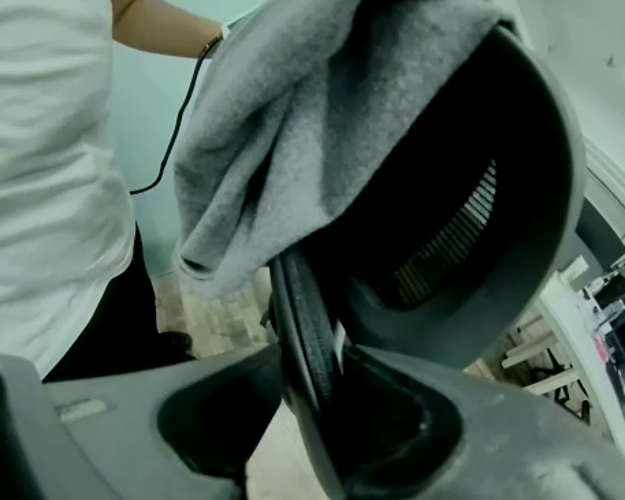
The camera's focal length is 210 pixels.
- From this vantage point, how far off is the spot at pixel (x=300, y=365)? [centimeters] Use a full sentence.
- The spot at pixel (x=300, y=365) is at a depth of 9.5 cm.
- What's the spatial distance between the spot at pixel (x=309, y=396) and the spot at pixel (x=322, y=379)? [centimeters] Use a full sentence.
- The vector from the spot at pixel (x=309, y=396) to the spot at pixel (x=322, y=379) has a length of 1.0 cm.
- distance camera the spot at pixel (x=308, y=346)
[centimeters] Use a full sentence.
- The spot at pixel (x=308, y=346) appears at a camera distance of 9.8 cm.
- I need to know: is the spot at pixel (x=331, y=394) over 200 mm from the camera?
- no
